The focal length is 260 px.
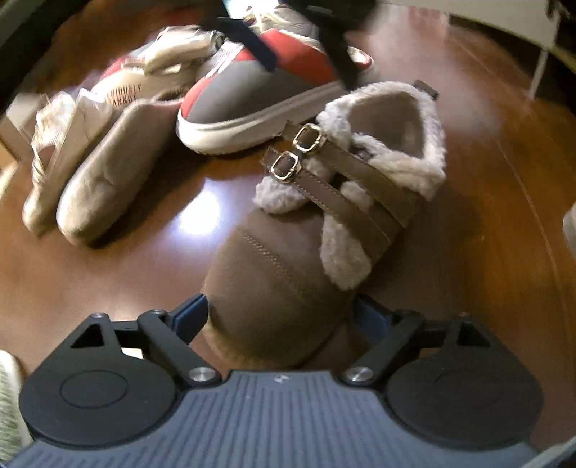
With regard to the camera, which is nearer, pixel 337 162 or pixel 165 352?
pixel 165 352

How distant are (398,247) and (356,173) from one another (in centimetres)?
8.6

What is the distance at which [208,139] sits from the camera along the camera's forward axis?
23.1 cm

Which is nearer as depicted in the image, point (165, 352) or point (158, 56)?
point (165, 352)

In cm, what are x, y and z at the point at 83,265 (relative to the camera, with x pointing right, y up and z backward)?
(-19.5, -3.3, -20.7)

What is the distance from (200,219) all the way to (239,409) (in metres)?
0.183

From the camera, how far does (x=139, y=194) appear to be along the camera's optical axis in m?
0.240

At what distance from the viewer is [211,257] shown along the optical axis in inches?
7.61

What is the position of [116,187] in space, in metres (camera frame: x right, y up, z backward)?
(-0.154, 0.041, -0.210)

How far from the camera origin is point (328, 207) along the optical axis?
11.3 cm

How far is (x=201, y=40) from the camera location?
29.1 centimetres

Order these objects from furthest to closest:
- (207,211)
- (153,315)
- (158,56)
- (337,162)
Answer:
1. (158,56)
2. (207,211)
3. (337,162)
4. (153,315)

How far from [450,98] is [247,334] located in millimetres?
348

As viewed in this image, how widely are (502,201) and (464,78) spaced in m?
0.244

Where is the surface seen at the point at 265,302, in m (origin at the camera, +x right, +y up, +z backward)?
(-0.008, -0.030, -0.113)

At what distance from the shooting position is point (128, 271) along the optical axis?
0.197 m

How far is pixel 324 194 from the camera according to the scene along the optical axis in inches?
4.42

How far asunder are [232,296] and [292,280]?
2.8 centimetres

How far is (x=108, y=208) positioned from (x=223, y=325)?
0.585 ft

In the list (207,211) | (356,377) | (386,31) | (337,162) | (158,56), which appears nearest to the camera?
(356,377)

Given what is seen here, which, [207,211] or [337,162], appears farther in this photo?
[207,211]

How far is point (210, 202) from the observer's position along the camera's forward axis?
220mm

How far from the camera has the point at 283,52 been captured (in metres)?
0.216
